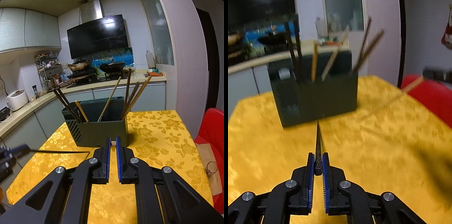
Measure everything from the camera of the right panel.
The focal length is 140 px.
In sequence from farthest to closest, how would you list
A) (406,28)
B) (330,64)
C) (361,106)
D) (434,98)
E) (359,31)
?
1. (406,28)
2. (359,31)
3. (434,98)
4. (361,106)
5. (330,64)

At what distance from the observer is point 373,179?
0.712 ft

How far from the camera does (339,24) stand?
1.098 m

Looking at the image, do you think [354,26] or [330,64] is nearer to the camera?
[330,64]

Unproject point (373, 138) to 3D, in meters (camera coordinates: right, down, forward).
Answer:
(0.078, 0.059, 0.305)

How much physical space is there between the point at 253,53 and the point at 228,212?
5.244 feet

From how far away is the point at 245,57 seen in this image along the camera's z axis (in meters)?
0.867

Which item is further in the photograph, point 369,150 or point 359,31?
point 359,31

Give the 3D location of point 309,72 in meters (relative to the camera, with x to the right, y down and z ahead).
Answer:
(-0.072, -0.099, 0.325)

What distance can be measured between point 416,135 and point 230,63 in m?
1.331

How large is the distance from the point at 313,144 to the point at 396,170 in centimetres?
18.0

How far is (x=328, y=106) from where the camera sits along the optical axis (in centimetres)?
34.9

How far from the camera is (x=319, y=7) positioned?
1.232 metres

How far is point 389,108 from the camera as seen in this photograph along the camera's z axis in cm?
42.2

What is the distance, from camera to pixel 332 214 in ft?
0.191

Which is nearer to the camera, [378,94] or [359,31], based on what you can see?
[378,94]

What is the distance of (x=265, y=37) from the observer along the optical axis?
87.9 centimetres

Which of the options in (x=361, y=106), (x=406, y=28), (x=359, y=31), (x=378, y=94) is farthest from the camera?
(x=406, y=28)

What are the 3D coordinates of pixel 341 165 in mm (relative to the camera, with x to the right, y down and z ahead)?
(5, 98, 243)

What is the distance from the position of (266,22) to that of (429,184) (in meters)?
1.672

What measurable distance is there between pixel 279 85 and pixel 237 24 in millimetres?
1298

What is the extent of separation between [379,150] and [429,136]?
0.161 m

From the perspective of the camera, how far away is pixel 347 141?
297 millimetres
